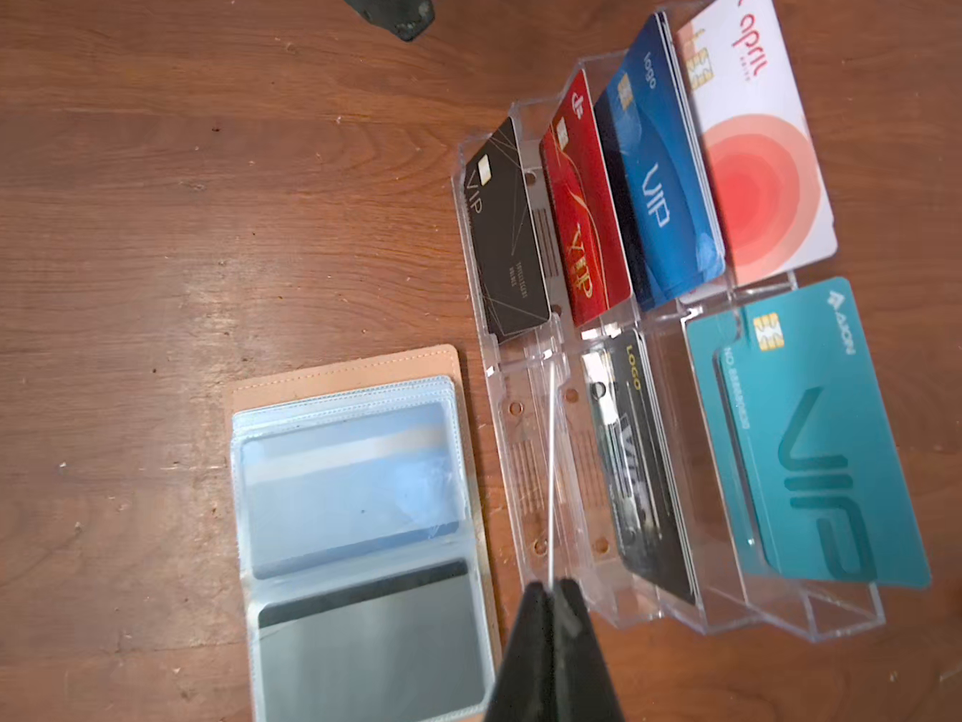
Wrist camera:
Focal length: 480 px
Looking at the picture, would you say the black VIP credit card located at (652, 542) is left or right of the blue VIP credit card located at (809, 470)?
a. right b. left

b

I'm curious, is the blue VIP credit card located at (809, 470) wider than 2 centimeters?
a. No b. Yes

b

